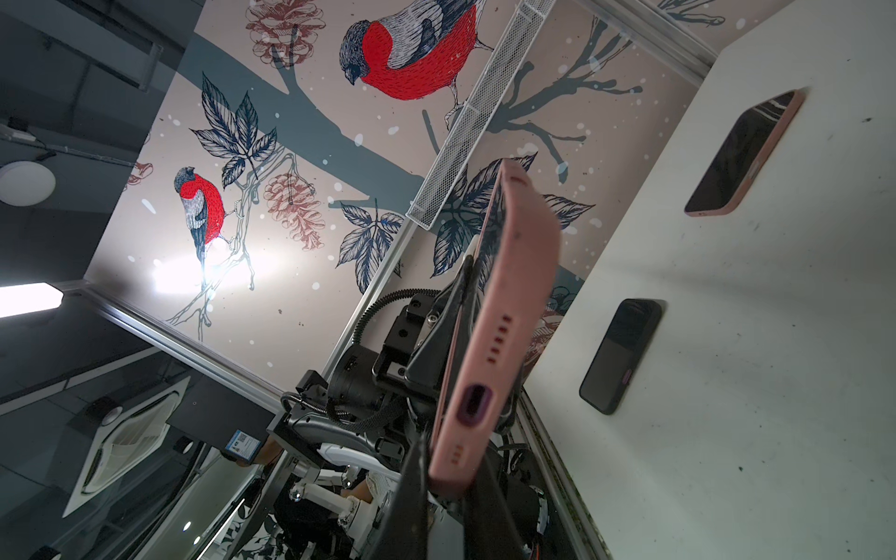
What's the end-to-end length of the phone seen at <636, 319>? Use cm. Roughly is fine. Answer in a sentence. It's about 15 cm long.
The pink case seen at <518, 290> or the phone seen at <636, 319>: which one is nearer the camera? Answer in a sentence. Pretty sure it's the pink case.
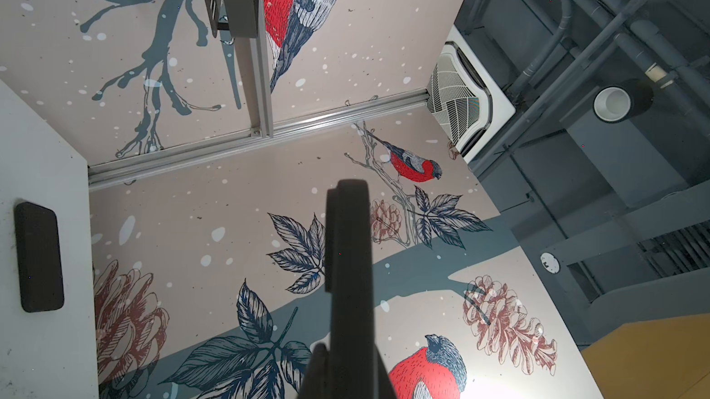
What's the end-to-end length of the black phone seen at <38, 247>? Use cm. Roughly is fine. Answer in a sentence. It's about 15 cm long.
